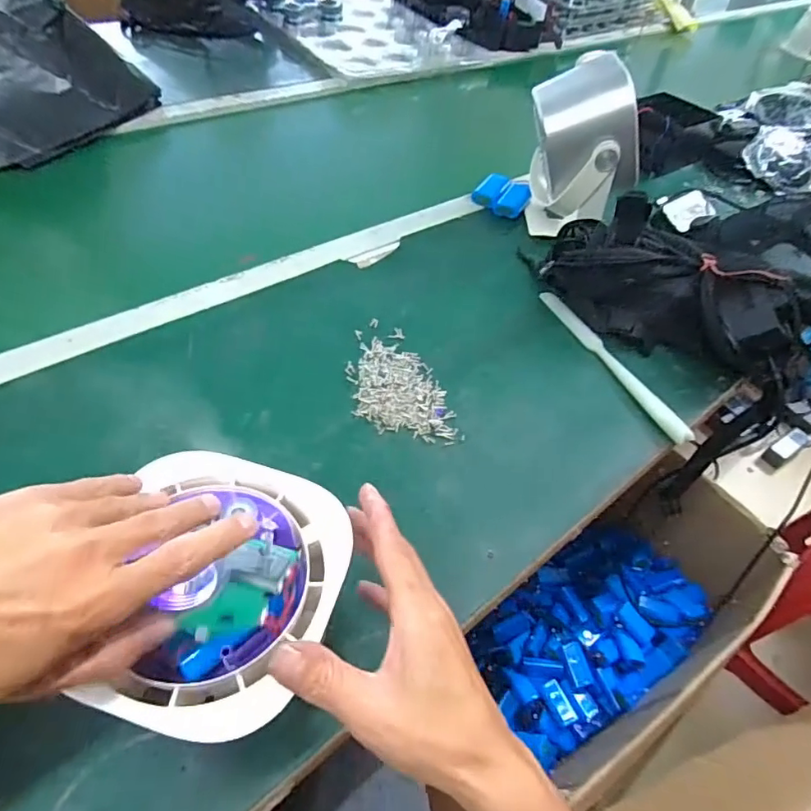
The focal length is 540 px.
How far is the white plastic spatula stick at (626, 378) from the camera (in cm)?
56.5
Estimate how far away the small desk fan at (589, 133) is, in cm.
68.6
